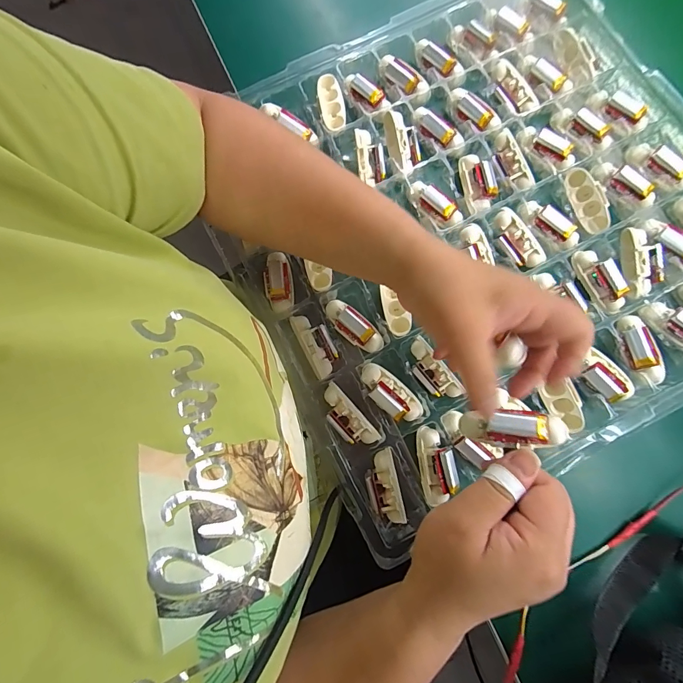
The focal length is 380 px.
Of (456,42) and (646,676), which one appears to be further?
(456,42)

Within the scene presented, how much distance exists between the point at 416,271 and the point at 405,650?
23.1 cm

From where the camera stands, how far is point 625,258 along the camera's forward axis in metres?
0.35

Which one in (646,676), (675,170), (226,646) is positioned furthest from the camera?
(675,170)

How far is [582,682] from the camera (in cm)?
28.6

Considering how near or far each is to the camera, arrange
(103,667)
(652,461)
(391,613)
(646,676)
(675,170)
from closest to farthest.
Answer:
(103,667), (391,613), (646,676), (675,170), (652,461)

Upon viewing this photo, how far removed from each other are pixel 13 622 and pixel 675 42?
2188mm

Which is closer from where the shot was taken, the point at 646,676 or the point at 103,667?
the point at 103,667

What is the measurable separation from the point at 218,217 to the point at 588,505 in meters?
0.47

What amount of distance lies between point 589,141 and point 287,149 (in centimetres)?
31.7

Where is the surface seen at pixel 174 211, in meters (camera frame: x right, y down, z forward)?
(-0.114, -0.088, 0.255)

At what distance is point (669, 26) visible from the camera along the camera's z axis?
1.35 meters

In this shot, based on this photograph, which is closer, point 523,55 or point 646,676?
point 646,676

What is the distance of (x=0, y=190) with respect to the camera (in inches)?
5.70

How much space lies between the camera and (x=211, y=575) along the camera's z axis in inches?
7.54

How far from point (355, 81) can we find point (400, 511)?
0.41m

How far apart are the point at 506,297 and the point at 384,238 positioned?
0.08m

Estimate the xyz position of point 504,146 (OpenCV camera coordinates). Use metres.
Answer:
(0.161, -0.192, 0.370)

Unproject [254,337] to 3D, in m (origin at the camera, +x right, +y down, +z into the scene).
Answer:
(-0.056, -0.002, 0.243)

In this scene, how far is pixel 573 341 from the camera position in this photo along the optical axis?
23.4 centimetres

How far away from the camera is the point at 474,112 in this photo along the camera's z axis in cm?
37.9

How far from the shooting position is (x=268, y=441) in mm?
236

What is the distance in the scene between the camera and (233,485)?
8.44 inches
